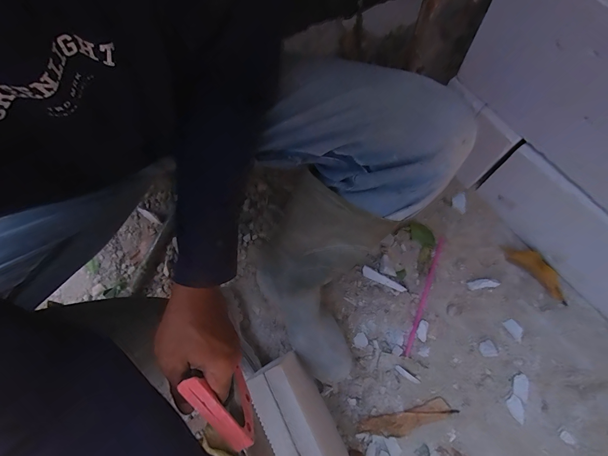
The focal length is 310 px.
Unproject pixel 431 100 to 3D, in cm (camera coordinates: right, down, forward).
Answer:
(12.5, -12.5, 30.8)

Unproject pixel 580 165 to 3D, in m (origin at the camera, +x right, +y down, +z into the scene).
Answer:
(0.387, -0.088, 0.440)

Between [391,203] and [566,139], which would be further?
[566,139]

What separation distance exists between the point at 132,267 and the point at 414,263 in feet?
2.04

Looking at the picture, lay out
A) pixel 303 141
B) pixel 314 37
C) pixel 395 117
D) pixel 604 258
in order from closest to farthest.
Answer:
1. pixel 395 117
2. pixel 303 141
3. pixel 604 258
4. pixel 314 37

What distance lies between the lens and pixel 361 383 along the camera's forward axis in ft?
1.96

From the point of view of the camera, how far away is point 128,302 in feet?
1.71

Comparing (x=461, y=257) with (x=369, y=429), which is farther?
(x=461, y=257)

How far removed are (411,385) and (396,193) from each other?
418 mm

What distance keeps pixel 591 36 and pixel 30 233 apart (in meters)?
0.68

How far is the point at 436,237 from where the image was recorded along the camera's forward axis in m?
0.68

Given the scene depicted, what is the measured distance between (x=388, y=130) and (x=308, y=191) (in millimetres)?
151

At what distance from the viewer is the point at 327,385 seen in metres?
0.61

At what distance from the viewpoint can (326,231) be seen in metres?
0.46

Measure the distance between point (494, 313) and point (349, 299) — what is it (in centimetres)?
27.5

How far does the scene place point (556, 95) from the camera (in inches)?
16.13

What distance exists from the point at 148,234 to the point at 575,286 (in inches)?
34.49

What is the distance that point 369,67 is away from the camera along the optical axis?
35.0cm

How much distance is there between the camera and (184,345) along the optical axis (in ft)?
1.01

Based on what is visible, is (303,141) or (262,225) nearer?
(303,141)

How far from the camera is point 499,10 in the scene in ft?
1.33

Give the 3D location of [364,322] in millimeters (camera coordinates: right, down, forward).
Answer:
(123, 190, 634)

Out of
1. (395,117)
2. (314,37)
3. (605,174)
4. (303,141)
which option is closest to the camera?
(395,117)
